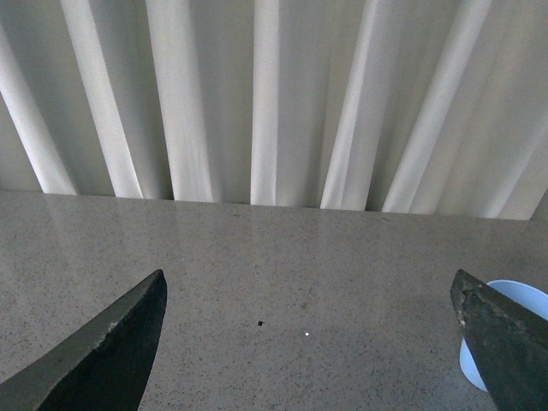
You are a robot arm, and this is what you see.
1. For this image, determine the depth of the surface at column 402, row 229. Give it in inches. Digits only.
23.8
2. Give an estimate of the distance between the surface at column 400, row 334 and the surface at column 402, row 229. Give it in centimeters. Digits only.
23.4
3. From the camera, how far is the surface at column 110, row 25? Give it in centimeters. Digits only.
50.1
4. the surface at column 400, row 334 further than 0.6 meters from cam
No.
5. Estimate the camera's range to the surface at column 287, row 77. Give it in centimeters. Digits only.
52.3
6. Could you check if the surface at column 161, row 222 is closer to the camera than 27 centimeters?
No.
